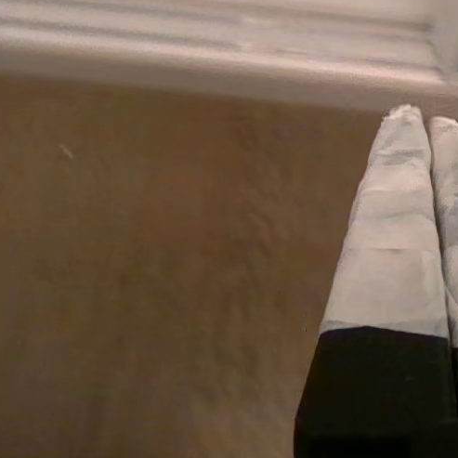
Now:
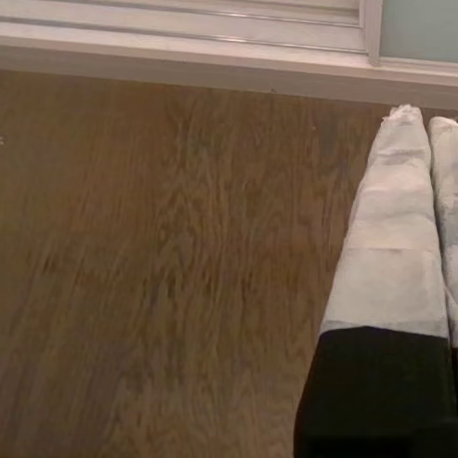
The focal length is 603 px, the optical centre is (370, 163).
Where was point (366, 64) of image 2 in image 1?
[438, 80]
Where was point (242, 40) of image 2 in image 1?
[313, 53]
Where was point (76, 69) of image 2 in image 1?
[143, 79]
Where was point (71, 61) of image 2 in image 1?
[140, 71]
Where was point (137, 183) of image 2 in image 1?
[207, 196]
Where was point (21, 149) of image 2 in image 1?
[90, 158]
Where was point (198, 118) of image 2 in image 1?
[266, 131]
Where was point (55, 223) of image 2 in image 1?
[125, 235]
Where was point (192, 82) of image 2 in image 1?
[260, 94]
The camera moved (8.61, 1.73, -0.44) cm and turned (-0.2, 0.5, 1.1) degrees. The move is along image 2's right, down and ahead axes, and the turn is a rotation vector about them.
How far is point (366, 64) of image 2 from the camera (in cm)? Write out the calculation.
In image 1: (438, 80)
Lens distortion: small
Corrected for the turn = (438, 80) rotated by (0.2, -0.5, -1.1) degrees = (431, 77)
Parallax in x = 431 - 366 = 65 px
Pixels from centre = 431 - 370 = 61 px
Depth = (focal length * move right - pixels from centre * move ahead) / parallax = (603 * 8.61 - 61 * (-0.44)) / 65 = (5191.83 - (-26.84)) / 65 = 5218.67 / 65 = 80.3 cm
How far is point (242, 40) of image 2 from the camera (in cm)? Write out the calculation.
In image 1: (313, 53)
Lens distortion: small
Corrected for the turn = (313, 53) rotated by (0.2, -0.5, -1.1) degrees = (306, 52)
Parallax in x = 306 - 242 = 64 px
Pixels from centre = 306 - 370 = -64 px
Depth = (focal length * move right - pixels from centre * move ahead) / parallax = (603 * 8.61 - (-64) * (-0.44)) / 64 = (5191.83 - 28.16) / 64 = 5163.67 / 64 = 80.7 cm
